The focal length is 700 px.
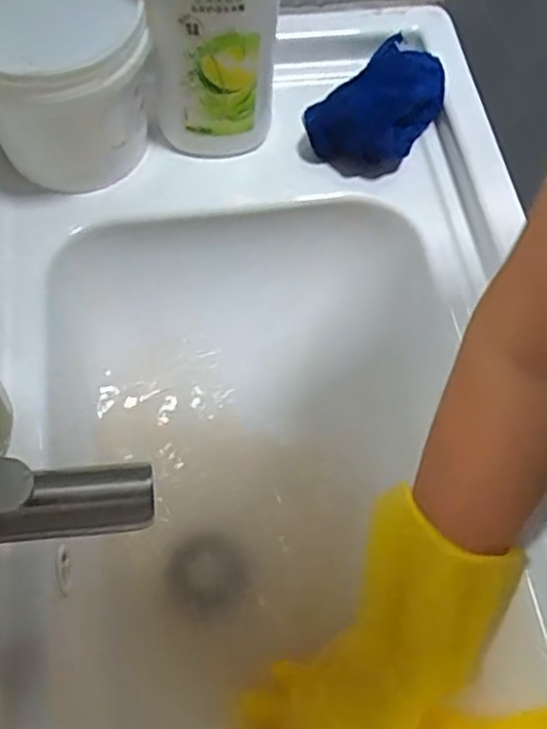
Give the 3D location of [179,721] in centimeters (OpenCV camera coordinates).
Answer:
(-6.1, 23.3, 44.9)

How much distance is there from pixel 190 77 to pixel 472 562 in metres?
0.347

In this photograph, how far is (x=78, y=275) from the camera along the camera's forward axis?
515 mm

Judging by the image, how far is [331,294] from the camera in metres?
0.551

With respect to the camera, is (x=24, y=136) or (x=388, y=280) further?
(x=388, y=280)

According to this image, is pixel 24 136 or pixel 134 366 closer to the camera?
pixel 24 136

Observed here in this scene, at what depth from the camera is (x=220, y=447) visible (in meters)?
0.553

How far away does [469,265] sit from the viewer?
0.526m

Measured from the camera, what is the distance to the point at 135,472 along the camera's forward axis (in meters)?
0.301

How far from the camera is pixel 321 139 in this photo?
52.8cm

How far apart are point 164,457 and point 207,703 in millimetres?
179

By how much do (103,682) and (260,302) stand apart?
29.4 centimetres

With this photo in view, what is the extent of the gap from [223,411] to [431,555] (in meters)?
0.245

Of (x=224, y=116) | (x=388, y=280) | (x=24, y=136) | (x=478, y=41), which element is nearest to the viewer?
(x=24, y=136)

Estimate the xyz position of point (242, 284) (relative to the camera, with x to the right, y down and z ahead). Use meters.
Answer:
(-0.024, -0.062, 0.546)

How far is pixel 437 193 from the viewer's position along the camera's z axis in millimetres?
527

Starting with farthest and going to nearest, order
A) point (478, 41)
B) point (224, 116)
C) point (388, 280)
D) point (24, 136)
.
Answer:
point (478, 41), point (388, 280), point (224, 116), point (24, 136)

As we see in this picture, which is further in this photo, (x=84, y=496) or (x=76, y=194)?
(x=76, y=194)

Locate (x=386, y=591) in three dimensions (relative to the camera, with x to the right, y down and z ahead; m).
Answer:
(0.059, 0.118, 0.360)

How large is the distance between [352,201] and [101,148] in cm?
18.6

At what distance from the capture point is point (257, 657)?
0.484 meters

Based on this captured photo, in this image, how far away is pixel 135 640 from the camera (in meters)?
0.477

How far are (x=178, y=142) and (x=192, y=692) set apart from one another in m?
0.386
